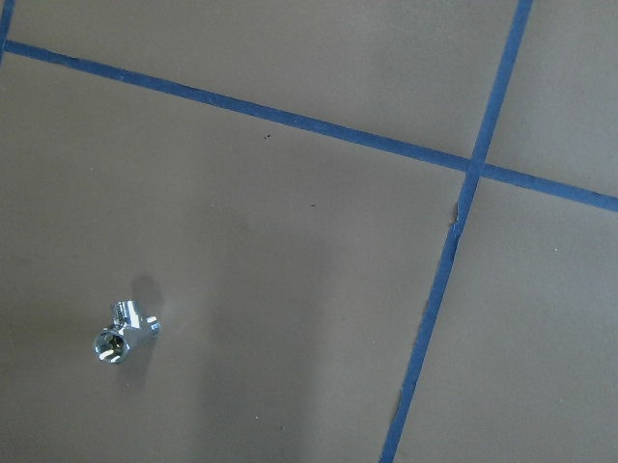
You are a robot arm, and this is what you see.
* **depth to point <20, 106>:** 14.6 in
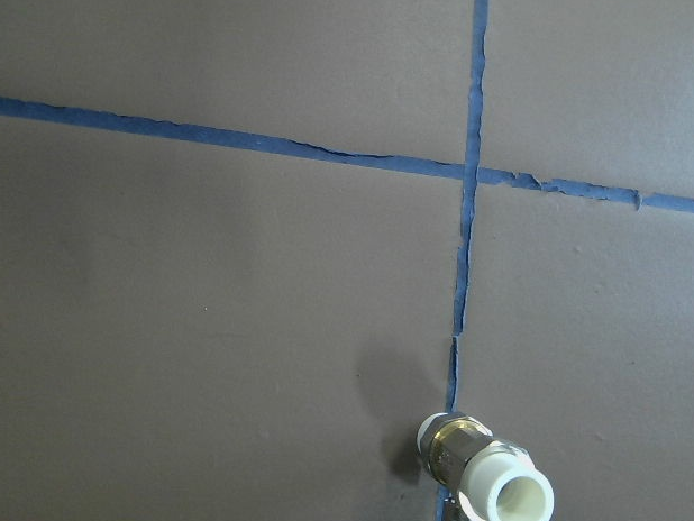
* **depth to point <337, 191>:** 12.6 in
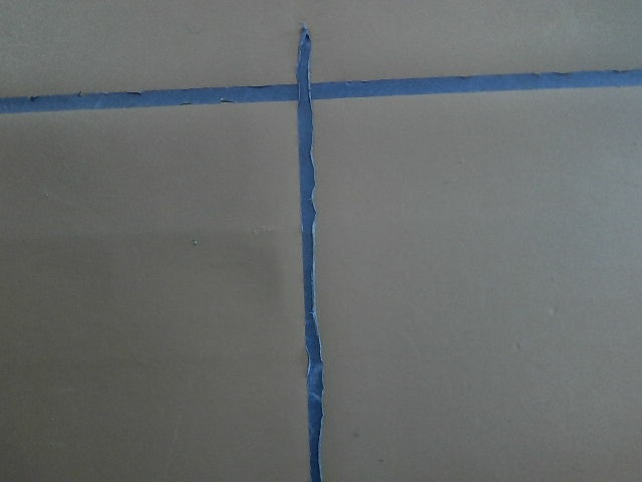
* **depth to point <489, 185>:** 10.9 in
